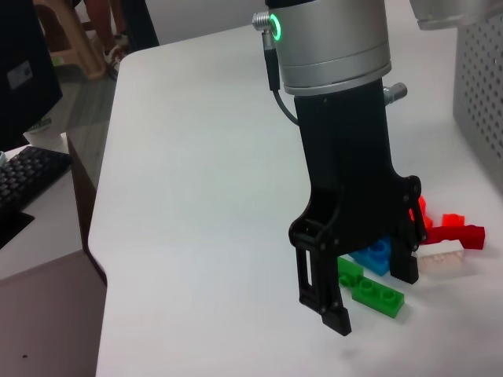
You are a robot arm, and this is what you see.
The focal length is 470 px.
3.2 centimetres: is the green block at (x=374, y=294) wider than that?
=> no
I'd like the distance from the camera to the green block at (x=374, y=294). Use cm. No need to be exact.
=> 32 centimetres
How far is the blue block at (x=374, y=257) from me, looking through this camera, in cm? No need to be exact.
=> 35 centimetres
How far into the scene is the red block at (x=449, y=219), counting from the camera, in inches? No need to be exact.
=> 14 inches
